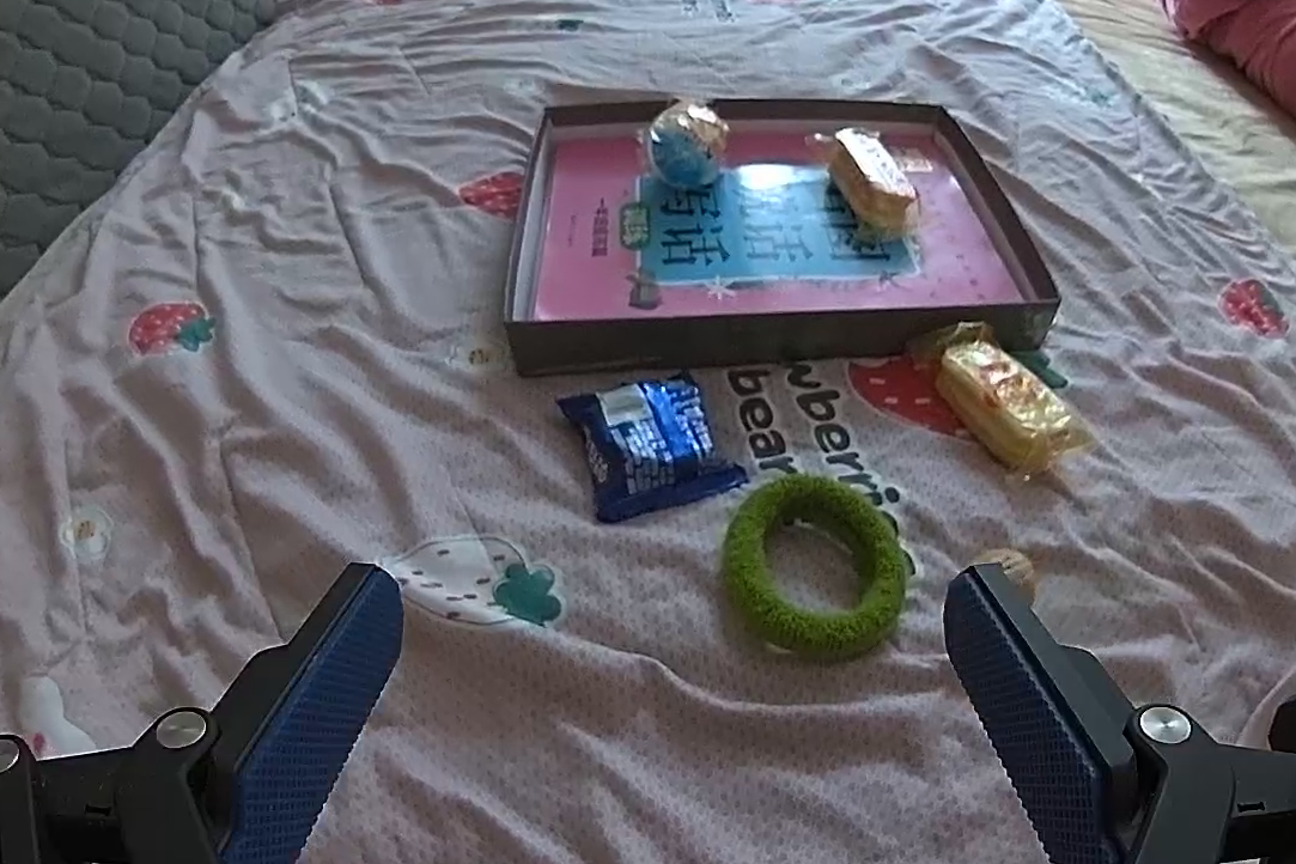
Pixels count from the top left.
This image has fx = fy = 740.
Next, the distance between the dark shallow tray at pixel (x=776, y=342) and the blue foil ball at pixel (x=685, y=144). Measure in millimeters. 154 mm
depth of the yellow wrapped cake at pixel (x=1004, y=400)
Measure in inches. 13.0 in
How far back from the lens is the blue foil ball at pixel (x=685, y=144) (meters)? 0.452 m
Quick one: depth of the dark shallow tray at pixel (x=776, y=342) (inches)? 15.0 in
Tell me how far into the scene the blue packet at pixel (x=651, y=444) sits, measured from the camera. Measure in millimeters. 328 mm
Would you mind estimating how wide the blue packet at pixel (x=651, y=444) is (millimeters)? 58 mm
